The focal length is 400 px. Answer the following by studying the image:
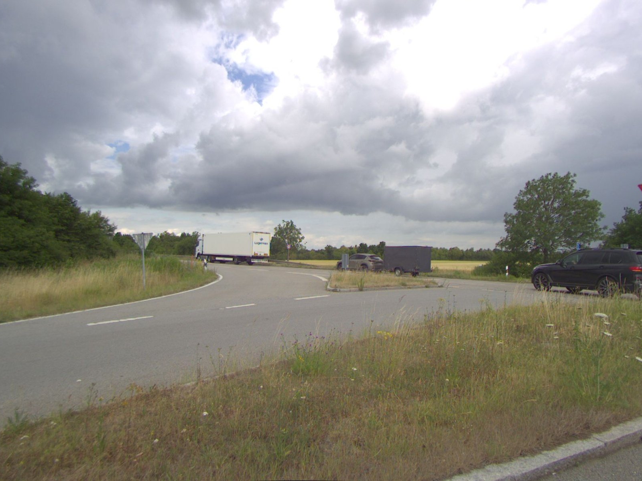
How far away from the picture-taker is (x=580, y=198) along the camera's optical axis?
33364 millimetres

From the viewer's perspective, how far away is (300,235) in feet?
192

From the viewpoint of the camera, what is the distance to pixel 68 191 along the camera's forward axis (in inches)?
1266

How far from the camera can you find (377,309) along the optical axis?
388 inches

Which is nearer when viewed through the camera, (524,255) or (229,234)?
(524,255)

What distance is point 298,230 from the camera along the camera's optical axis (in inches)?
2323

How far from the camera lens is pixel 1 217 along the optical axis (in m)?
22.5

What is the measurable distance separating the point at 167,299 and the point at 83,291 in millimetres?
4959

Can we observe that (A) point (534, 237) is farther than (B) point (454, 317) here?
Yes

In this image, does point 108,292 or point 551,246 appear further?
point 551,246

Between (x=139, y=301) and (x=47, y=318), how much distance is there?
9.83 ft

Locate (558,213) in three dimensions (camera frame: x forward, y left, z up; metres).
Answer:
(36.83, -21.37, 2.38)

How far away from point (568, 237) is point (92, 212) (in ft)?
137

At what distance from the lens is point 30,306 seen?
36.1ft

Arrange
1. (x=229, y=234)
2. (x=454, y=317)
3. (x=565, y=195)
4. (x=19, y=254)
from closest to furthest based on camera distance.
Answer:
(x=454, y=317) → (x=19, y=254) → (x=565, y=195) → (x=229, y=234)

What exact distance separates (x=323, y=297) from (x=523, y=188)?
28841mm

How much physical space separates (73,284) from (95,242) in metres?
22.4

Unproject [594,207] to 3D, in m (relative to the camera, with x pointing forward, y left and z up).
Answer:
(34.57, -22.95, 2.64)

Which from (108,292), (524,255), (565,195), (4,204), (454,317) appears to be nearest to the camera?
(454,317)

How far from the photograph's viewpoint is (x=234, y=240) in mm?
49531

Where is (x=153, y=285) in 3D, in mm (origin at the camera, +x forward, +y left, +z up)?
(15630, 6771, -1763)

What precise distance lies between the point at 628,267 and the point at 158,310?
15.7 metres

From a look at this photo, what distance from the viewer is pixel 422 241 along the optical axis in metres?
28.9
